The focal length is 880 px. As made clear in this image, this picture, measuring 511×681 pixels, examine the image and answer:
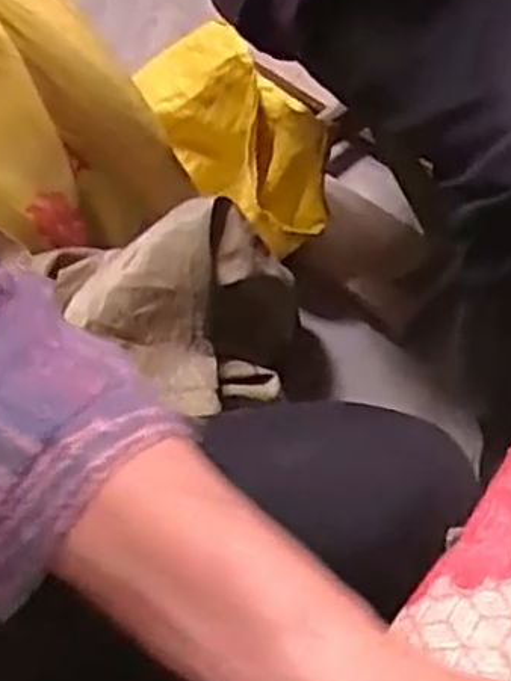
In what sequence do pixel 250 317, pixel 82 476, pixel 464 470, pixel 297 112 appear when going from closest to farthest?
1. pixel 82 476
2. pixel 464 470
3. pixel 250 317
4. pixel 297 112

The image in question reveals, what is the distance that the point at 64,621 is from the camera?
1.441 ft

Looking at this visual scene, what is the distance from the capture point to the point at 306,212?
95.7 cm

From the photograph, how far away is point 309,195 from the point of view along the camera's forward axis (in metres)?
0.942

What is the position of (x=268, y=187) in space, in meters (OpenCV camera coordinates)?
(0.014, -0.167, 0.959)

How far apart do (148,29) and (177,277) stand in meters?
0.787

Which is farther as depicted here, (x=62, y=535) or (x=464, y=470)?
(x=464, y=470)

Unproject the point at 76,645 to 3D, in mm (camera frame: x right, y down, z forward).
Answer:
(-89, 151, 437)

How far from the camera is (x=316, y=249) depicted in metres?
1.016

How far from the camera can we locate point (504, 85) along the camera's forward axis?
48.3 cm

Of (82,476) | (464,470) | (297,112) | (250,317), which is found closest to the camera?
(82,476)

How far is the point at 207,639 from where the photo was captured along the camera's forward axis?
0.822ft

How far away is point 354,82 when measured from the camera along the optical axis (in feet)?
2.009

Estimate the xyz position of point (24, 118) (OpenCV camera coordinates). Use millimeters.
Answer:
(-198, -191, 756)

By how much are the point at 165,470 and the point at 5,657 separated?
0.212 metres

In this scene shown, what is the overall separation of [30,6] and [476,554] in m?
0.588

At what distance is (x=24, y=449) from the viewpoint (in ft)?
0.937

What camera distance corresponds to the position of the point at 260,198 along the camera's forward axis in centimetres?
97.1

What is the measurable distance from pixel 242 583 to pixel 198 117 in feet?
2.717

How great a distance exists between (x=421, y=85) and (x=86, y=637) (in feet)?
1.230

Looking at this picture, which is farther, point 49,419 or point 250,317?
point 250,317

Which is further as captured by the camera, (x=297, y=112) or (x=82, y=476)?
(x=297, y=112)

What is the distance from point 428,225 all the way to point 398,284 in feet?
0.279
